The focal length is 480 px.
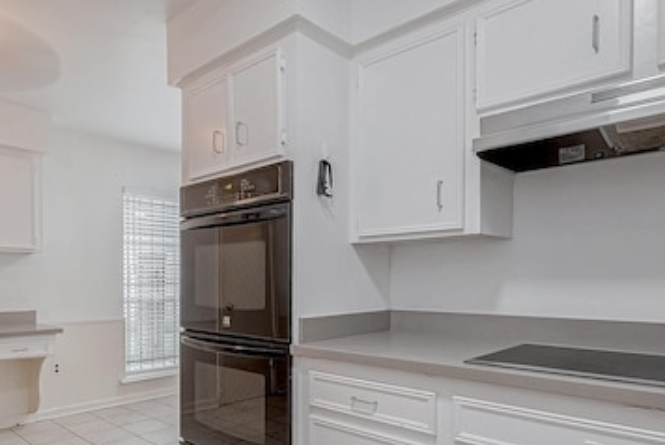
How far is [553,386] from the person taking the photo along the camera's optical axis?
50.7 inches

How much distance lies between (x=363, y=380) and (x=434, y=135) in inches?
38.6

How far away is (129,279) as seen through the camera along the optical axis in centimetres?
445

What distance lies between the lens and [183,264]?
7.69 ft

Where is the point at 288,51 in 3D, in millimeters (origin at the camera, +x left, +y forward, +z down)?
(195, 2027, -671)

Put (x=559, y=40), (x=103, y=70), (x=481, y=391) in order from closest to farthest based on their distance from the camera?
(x=481, y=391) < (x=559, y=40) < (x=103, y=70)

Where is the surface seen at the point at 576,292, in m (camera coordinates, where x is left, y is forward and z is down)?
(-0.90, 1.90, 0.28)

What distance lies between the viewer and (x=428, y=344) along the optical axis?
6.09 feet

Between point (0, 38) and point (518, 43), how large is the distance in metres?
2.63

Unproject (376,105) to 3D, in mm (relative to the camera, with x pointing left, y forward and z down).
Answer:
(-167, 2157, -478)

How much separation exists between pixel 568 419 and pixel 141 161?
438 cm

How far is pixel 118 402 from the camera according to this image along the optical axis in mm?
4151

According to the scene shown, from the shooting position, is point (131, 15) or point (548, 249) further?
point (131, 15)

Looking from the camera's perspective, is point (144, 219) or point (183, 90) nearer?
point (183, 90)

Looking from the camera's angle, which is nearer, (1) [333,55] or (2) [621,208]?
(2) [621,208]

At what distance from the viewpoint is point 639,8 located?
64.5 inches

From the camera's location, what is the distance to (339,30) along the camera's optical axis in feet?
7.13

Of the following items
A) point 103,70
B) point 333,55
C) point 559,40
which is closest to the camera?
point 559,40

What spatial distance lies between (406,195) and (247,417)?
45.1 inches

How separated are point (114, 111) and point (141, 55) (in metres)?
1.03

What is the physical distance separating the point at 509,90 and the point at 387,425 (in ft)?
4.02

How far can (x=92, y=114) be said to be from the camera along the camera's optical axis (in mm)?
3825

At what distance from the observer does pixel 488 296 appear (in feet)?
6.88
